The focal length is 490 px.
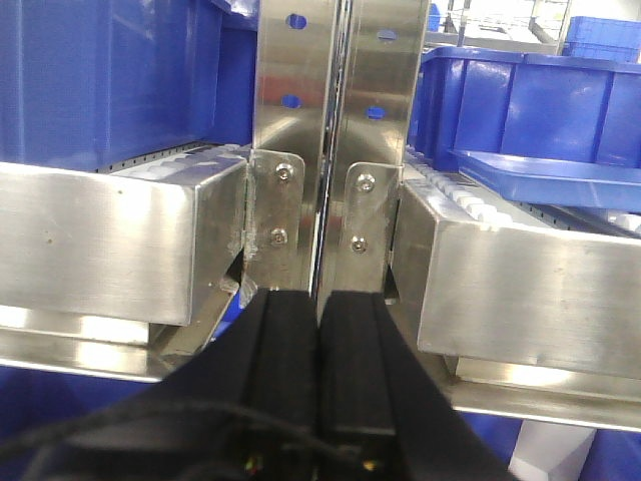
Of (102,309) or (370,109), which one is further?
(370,109)

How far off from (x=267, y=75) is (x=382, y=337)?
282mm

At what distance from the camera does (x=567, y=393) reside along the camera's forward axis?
10.98 inches

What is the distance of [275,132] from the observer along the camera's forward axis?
34.7 cm

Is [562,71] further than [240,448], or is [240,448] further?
[562,71]

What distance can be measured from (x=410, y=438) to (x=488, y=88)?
0.687 m

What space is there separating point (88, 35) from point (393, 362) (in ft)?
1.038

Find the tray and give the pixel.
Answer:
(551, 177)

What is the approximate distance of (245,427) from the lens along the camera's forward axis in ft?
0.221

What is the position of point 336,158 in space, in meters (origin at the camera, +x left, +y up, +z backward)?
(-0.019, 0.042, -0.343)

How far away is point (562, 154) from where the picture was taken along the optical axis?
2.308 ft

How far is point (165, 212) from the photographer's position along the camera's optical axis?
226 mm

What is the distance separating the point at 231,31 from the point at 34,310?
50.7 centimetres

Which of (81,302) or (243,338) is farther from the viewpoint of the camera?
(81,302)

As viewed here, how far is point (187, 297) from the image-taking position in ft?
0.769

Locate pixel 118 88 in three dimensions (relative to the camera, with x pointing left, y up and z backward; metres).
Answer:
(0.143, 0.098, -0.374)

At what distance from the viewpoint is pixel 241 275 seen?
381 millimetres

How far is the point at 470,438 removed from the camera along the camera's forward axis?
0.068 meters
